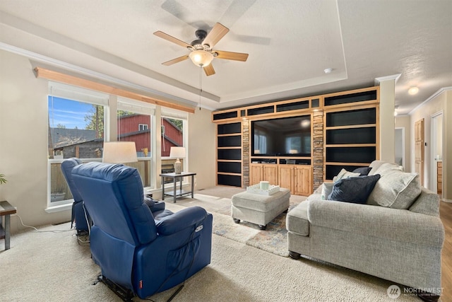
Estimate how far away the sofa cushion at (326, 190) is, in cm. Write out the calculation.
Endpoints: (327, 181), (327, 200)
True size ≈ 20.7 cm
Size in the image = 200 − 181 = 19 px
Focal length ≈ 200 px
Distance from the camera = focal length × true size ÷ size in the image = 200 × 20.7 ÷ 19 = 217.9 cm
